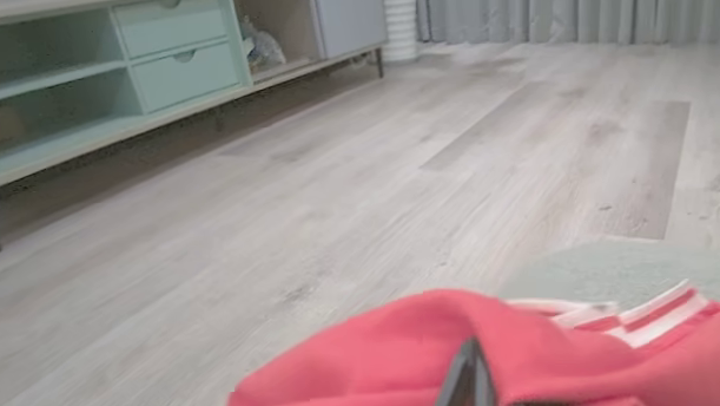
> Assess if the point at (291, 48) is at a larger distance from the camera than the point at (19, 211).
yes
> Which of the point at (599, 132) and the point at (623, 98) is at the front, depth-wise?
The point at (599, 132), I think.
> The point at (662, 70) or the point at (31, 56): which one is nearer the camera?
The closer one is the point at (31, 56).
